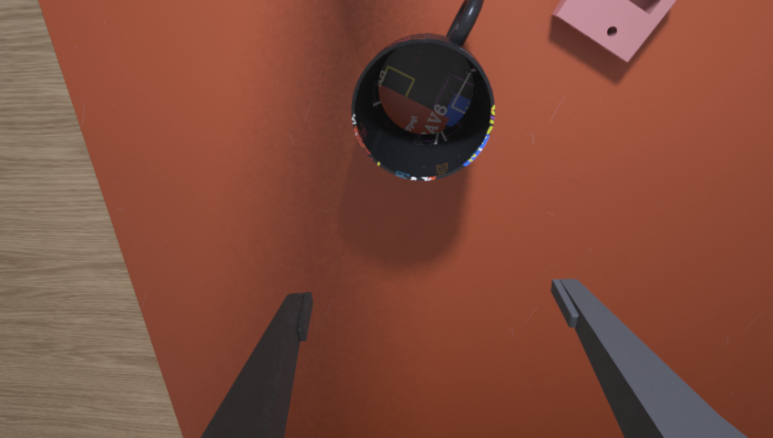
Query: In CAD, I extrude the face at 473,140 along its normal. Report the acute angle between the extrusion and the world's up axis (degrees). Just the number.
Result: 88
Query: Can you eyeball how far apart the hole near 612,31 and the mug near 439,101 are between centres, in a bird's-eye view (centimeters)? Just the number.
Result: 13.8
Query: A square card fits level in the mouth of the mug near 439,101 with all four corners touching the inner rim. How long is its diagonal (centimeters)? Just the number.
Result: 8.9
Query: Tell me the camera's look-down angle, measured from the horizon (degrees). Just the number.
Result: 62
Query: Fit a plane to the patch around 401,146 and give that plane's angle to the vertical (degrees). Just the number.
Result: 6
